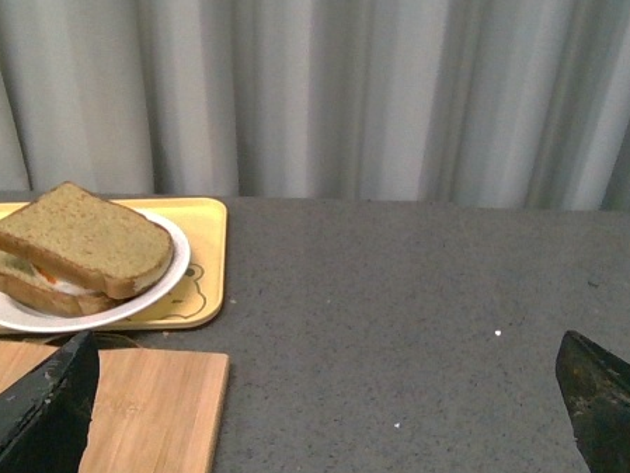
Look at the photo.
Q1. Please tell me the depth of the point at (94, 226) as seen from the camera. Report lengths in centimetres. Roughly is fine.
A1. Roughly 50 cm from the viewpoint.

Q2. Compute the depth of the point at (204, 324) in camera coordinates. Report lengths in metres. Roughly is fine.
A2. Estimated at 0.51 m.

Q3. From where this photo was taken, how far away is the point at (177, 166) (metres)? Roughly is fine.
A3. The camera is 0.72 m from the point at (177, 166).

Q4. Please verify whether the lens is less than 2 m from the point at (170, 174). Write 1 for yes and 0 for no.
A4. 1

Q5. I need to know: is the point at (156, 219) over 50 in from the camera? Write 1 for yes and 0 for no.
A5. 0

